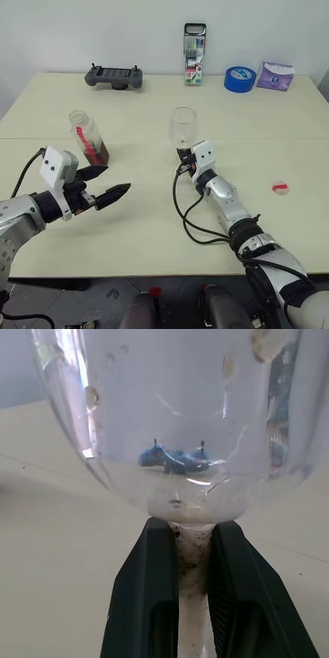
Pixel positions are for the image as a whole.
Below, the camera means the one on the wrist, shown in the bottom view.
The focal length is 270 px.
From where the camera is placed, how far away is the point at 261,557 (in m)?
0.07

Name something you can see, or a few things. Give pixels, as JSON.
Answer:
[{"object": "wine glass", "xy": [176, 418]}]

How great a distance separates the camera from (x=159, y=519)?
77mm

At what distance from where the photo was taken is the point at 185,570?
7.7 centimetres

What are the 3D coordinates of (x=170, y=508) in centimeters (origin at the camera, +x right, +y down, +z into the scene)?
(0.2, 0.4, 7.1)

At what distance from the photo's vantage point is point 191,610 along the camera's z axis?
78mm

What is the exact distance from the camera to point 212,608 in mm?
73

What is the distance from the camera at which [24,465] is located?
0.975 feet

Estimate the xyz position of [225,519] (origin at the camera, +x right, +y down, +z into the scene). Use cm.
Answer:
(1.6, 0.7, 7.3)

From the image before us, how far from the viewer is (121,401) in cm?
7.3

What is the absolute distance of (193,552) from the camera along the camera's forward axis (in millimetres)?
77
